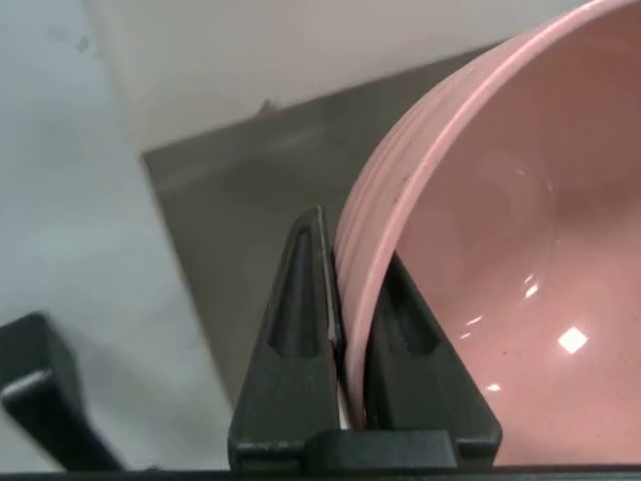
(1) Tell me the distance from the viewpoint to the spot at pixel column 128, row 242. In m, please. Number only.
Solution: 0.148
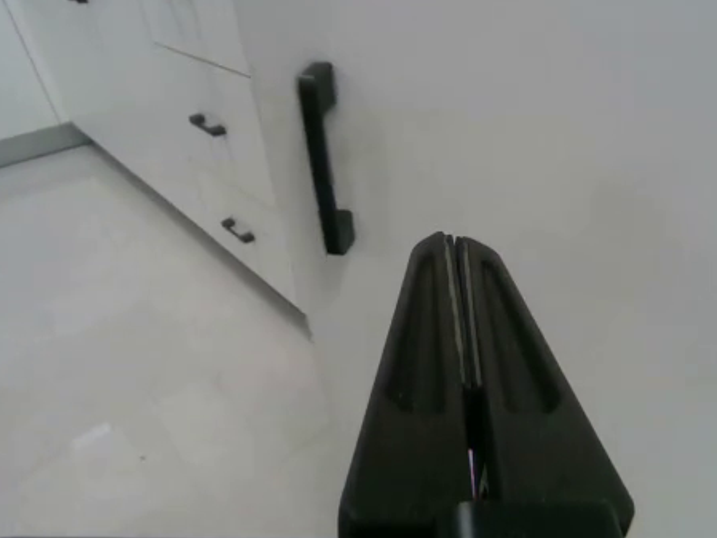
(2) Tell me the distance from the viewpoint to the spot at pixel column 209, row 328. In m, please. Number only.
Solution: 1.273
